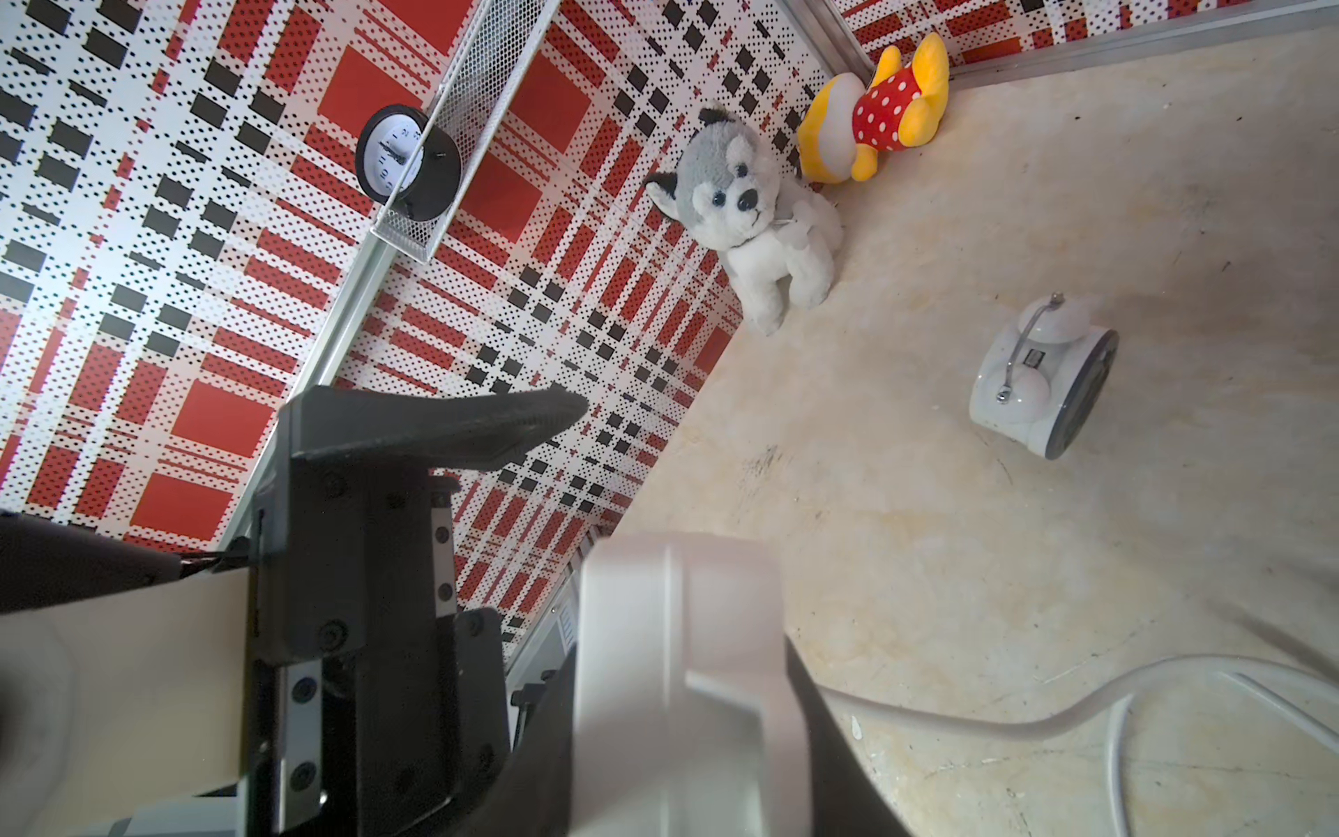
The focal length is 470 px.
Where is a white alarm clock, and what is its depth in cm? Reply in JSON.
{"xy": [392, 132], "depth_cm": 43.9}
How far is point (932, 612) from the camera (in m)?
0.348
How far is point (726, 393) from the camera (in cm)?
63.8
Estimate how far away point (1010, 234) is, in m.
0.417
